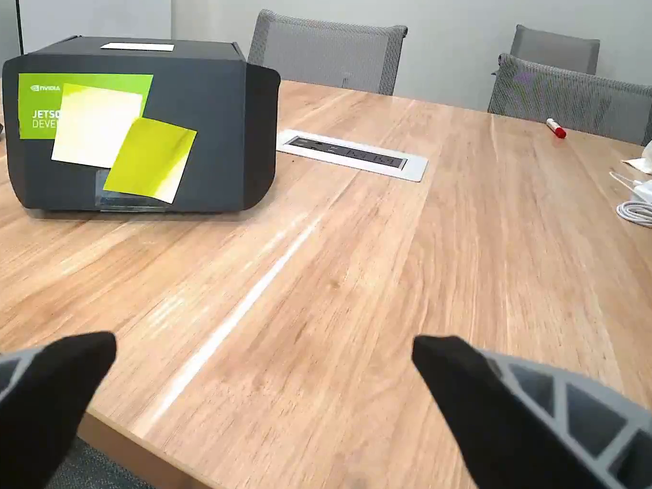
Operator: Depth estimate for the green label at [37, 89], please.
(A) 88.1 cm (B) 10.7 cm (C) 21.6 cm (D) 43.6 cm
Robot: D
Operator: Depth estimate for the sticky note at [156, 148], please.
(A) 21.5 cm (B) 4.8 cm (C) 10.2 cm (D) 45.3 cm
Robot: D
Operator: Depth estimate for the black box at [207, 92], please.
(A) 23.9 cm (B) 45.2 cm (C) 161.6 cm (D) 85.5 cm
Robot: B
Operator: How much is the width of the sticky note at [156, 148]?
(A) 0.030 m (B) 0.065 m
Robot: B
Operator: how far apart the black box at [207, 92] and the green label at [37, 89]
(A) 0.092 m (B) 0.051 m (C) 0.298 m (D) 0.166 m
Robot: D
